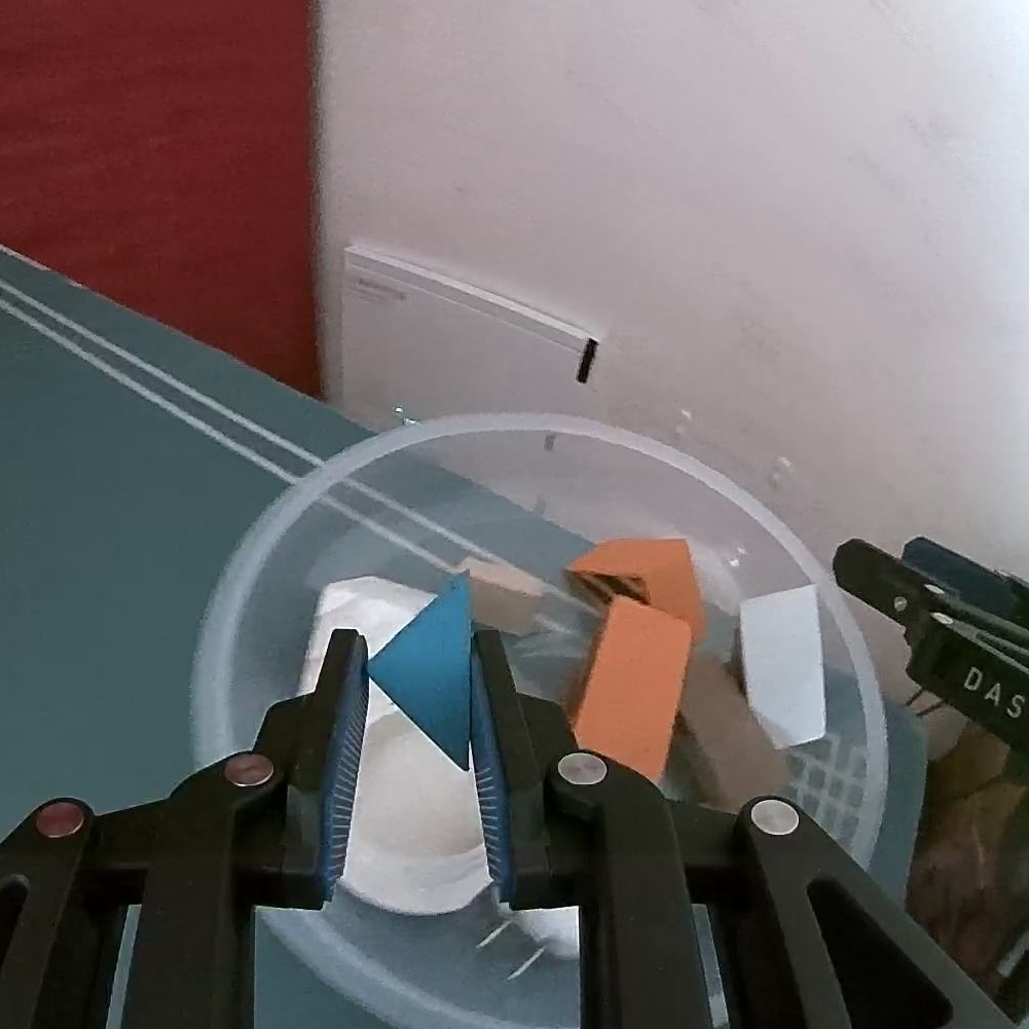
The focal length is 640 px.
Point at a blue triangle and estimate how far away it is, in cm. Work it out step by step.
Position in the image: (420, 667)
Edge pixels: (368, 672), (469, 672)
Apparent span = 469 − 368 = 101 px
Real span ≈ 1.7 cm
Distance = focal length × real span ÷ apparent span = 640 × 1.7 ÷ 101 = 10.8 cm
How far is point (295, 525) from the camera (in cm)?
20.6
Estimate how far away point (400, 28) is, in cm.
64.9
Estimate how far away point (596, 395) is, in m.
0.813
